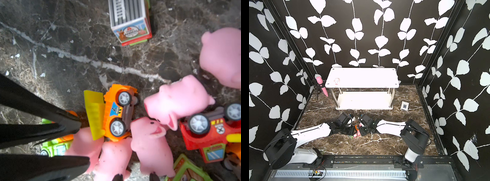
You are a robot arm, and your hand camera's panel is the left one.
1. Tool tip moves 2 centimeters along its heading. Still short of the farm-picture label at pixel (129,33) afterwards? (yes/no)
Yes.
